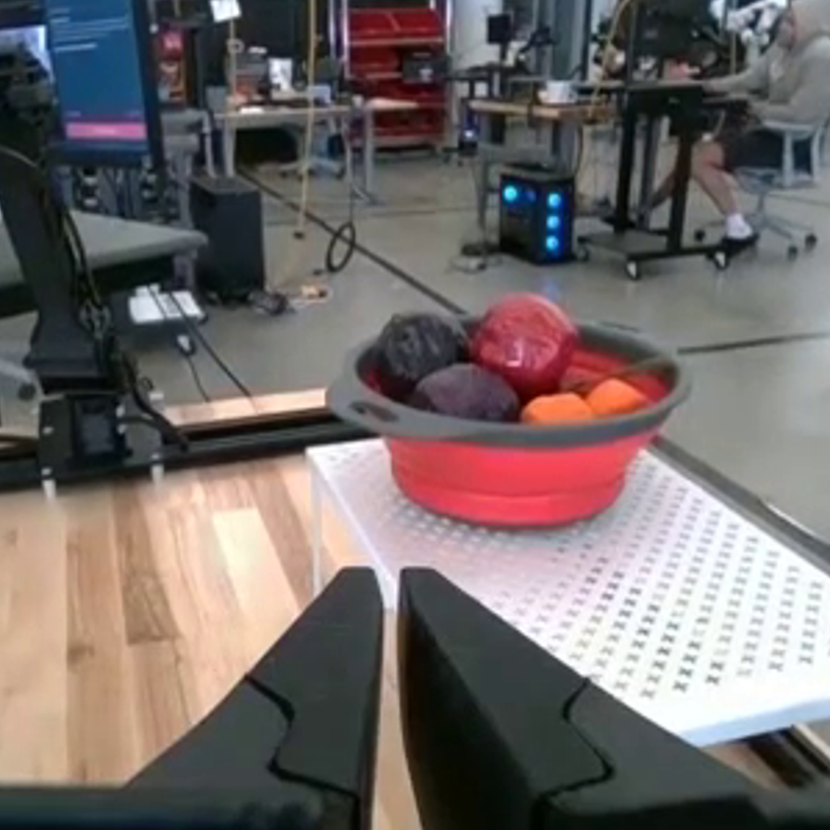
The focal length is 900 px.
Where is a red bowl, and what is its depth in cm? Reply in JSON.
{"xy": [489, 473], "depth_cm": 47.9}
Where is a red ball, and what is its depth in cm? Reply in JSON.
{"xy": [528, 337], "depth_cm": 51.4}
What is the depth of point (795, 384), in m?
3.302
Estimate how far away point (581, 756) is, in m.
0.062
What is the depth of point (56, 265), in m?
0.764
